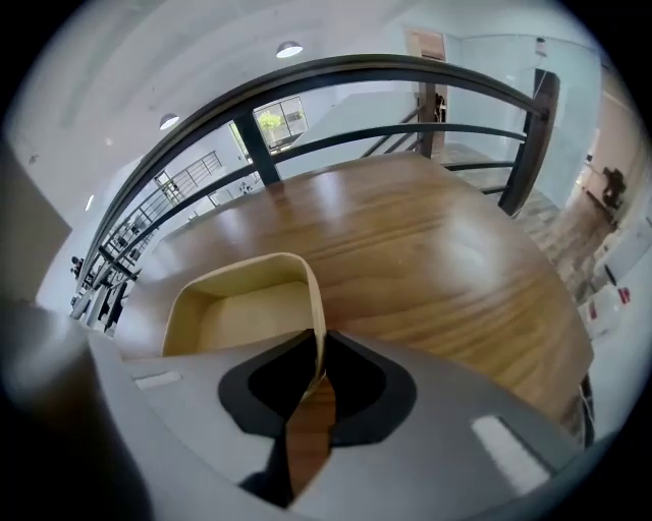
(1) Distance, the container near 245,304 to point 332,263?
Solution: Around 4.6 inches.
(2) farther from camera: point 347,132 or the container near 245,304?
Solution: Point 347,132.
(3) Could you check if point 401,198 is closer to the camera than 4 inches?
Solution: No.
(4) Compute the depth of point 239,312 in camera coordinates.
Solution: Around 6.2 inches.
